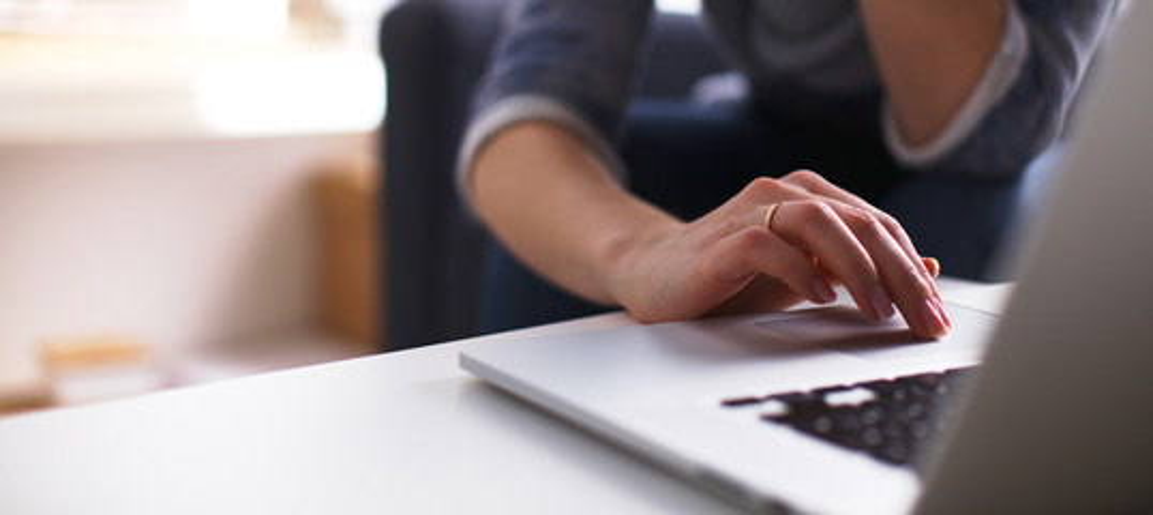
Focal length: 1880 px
Estimate depth: the shirt cuff at (528, 114). Measure in centimeters. -> 140.6 centimetres
How much farther off is the spot at (517, 99) than the laptop trackpad at (839, 329)? Measure in centimeters. -> 41.7 centimetres
Compute the norm of the vector from the shirt cuff at (528, 114) to the laptop trackpad at (839, 329). Measure in centimeters. -> 46.4 centimetres
Which one's further back, the spot at (1010, 151) or the laptop keyboard? -> The spot at (1010, 151)
Need depth of the spot at (196, 415) from the camera. Measure in centimeters. -> 90.6 centimetres
Give the depth of the spot at (624, 421) relative to the camera. Measure in centimeters. -> 84.0 centimetres
Estimate, in the real 3D scene, the distance from the spot at (624, 421) to the laptop keyboard at (866, 413). Measure in centimeters. -> 11.0 centimetres
